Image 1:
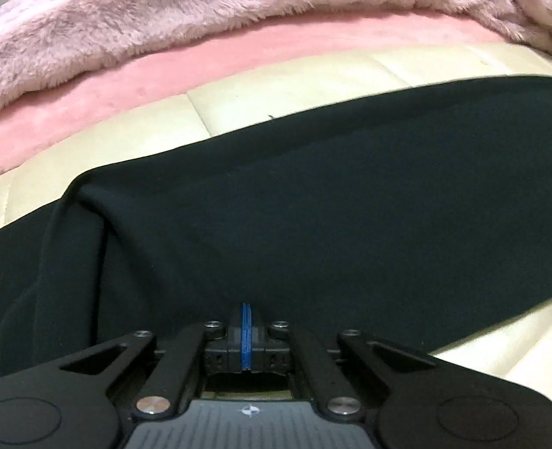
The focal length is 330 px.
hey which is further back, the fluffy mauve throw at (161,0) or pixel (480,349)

The fluffy mauve throw at (161,0)

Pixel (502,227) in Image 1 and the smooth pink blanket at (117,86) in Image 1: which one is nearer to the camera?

Pixel (502,227) in Image 1

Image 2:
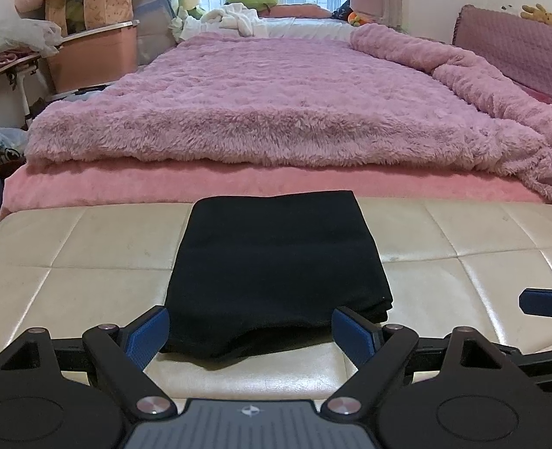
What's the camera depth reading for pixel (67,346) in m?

0.081 m

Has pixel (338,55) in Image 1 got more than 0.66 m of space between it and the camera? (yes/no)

No

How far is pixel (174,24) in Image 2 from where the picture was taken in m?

1.816 m

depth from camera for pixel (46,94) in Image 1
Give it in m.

0.286 m

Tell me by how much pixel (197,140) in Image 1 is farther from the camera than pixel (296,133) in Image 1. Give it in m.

0.047 m

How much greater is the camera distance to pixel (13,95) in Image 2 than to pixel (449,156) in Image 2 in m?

0.586 m

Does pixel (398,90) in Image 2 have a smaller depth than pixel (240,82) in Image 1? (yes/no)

No

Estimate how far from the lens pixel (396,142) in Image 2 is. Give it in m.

0.563 m

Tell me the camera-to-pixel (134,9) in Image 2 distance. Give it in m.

1.652 m

